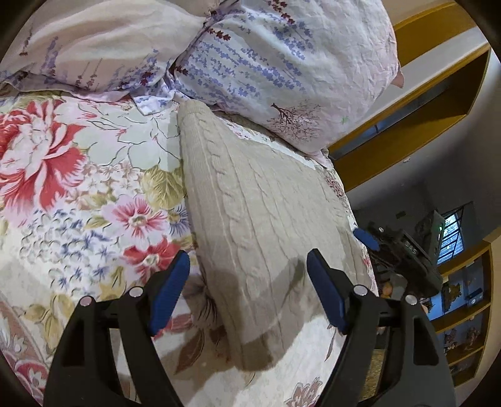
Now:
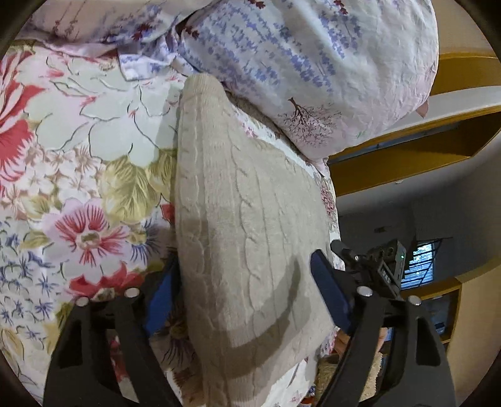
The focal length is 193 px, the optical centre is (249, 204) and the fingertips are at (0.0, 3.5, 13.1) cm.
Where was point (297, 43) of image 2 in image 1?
[263, 59]
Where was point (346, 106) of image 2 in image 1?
[321, 98]
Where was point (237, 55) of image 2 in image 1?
[220, 81]
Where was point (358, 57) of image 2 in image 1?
[316, 54]
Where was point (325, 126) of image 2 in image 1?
[309, 120]
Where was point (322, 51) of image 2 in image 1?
[284, 59]
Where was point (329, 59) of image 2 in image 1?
[292, 64]
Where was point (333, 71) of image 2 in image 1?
[299, 72]
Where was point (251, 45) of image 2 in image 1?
[229, 71]
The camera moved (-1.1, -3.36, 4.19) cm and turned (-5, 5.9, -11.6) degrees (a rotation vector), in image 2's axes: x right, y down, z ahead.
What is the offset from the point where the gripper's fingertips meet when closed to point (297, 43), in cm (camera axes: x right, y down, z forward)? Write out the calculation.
Match in image 1: (263, 59)
Lens distortion: too large to triangulate
Depth by eye ~ 14.1 cm
Right of the camera ~ 4.9 cm
Down from the camera ~ -16.4 cm
Offset = (right, down, depth) - fingertips = (4.9, -16.4, 14.1) - (0.0, 3.5, 13.1) = (4.9, -19.9, 1.0) cm
Between the fingers? no
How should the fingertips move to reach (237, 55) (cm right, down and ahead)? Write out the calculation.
Match in image 1: (220, 81)
Lens distortion: too large to triangulate
Depth by eye ~ 14.6 cm
Right of the camera ~ -1.1 cm
Down from the camera ~ -14.5 cm
Offset = (right, down, depth) - fingertips = (-1.1, -14.5, 14.6) - (0.0, 3.5, 13.1) = (-1.1, -18.0, 1.5) cm
Between the fingers? no
